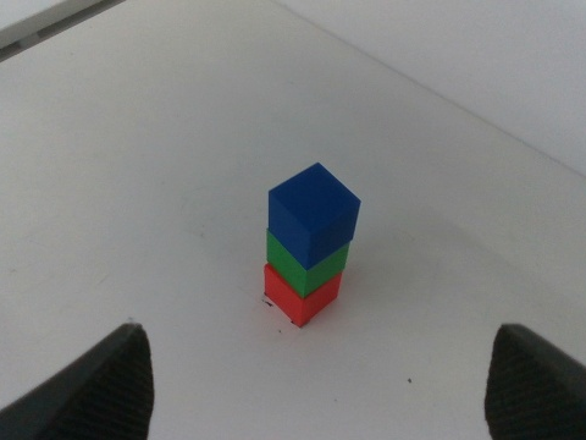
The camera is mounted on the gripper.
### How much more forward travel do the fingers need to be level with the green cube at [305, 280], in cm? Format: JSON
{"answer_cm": 29.6}

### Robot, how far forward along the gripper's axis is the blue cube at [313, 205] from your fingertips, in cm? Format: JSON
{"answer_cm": 27.6}

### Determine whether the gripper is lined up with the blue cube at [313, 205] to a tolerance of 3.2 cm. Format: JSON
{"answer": false}

